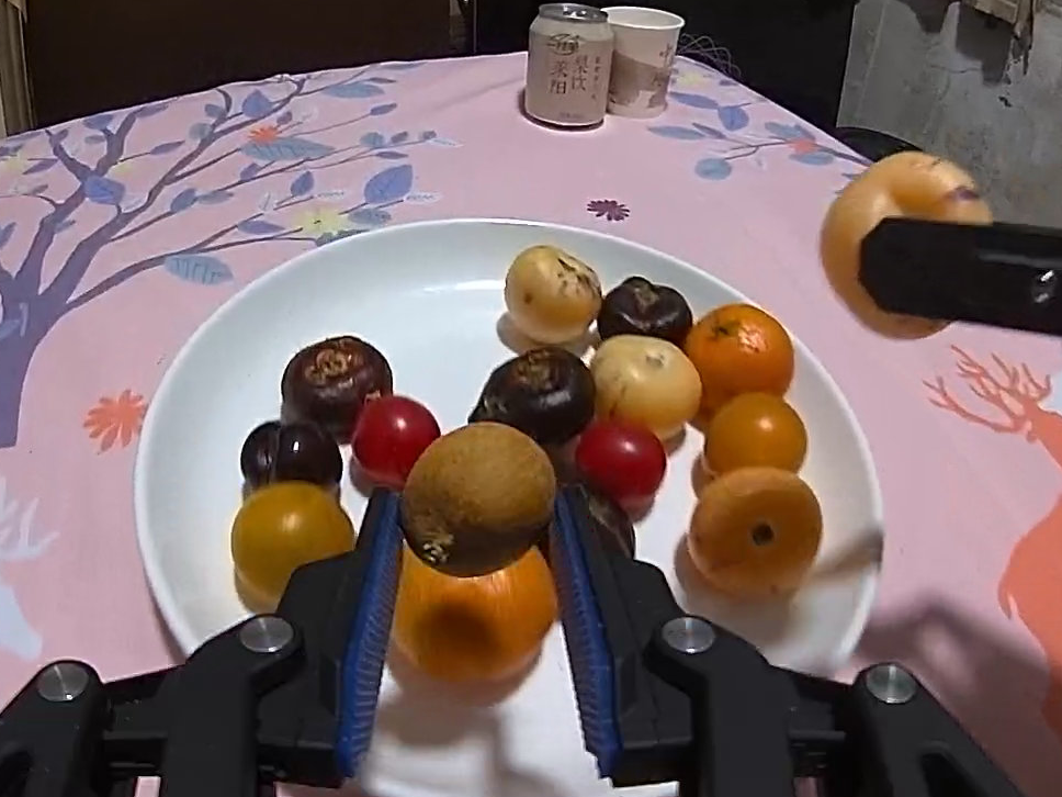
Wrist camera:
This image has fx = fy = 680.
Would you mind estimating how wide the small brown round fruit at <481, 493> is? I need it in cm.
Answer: Around 2.5 cm across.
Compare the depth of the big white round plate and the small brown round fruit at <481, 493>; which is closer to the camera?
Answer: The small brown round fruit is closest.
